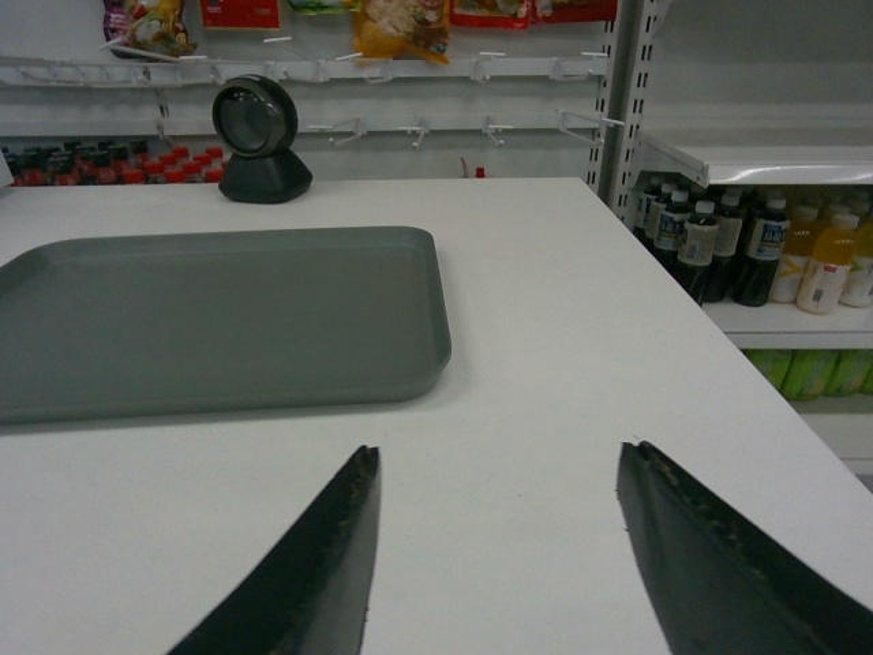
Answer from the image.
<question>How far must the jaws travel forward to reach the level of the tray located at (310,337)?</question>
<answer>24.0 centimetres.</answer>
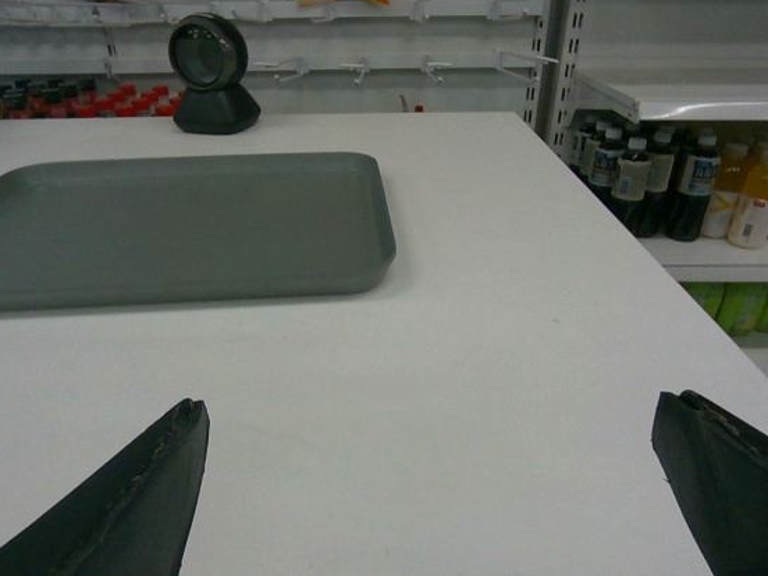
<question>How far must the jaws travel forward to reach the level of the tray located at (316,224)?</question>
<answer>33.9 centimetres.</answer>
